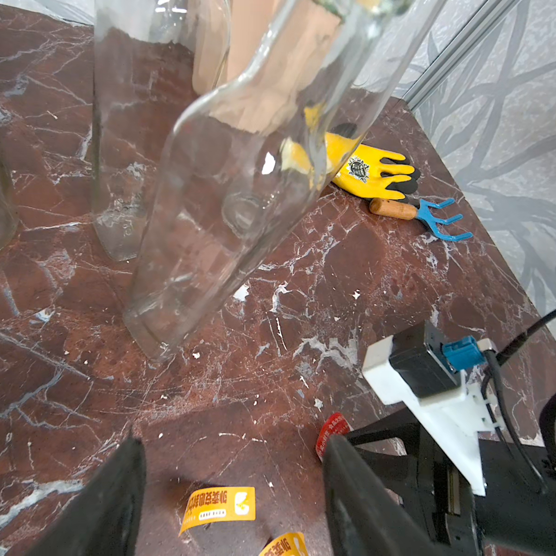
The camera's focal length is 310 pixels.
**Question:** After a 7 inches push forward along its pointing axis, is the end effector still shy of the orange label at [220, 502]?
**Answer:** No

